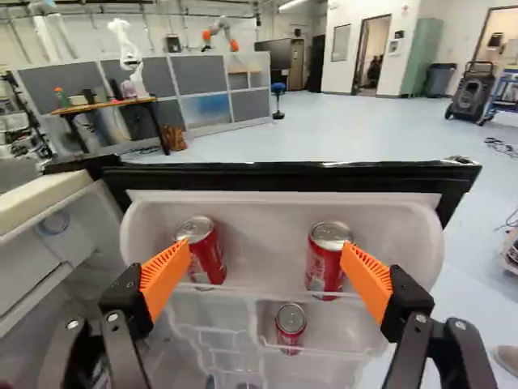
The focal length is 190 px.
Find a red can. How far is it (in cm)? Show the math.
Location: (207, 269)
Opposite edges: (189, 219), (214, 283)
Size in the image = sqrt((214 - 189)^2 + (283 - 219)^2) = 69 px
Physical size: about 10.1 cm
Depth = focal length * physical size / size in the image = 190 * 10.1 / 69 = 27.8 cm
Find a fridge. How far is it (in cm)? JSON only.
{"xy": [99, 215], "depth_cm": 29.6}
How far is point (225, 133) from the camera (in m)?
3.50
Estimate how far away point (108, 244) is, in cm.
33.8
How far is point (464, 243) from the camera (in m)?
1.13
